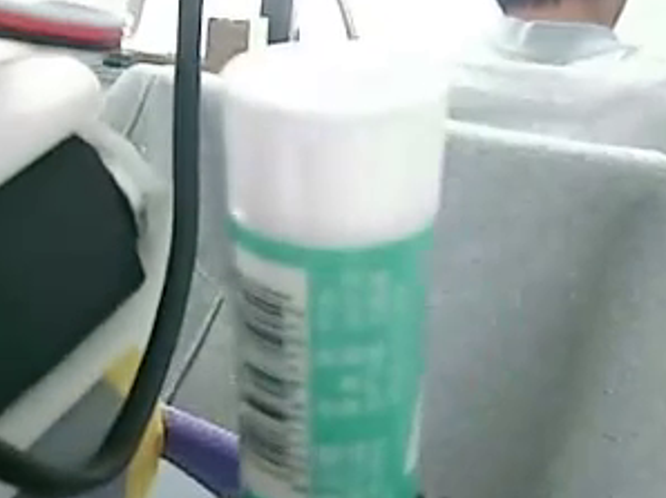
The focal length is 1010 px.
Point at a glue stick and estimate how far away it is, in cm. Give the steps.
Location: (329, 380)
Edge pixels: (240, 395), (419, 395)
Size in pixels = 419 − 240 = 179 px
Actual size ≈ 2.0 cm
Depth = focal length × actual size / size in pixels = 1010 × 2.0 / 179 = 11.3 cm
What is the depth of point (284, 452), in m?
0.115
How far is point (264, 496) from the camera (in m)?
0.119
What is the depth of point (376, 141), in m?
0.098
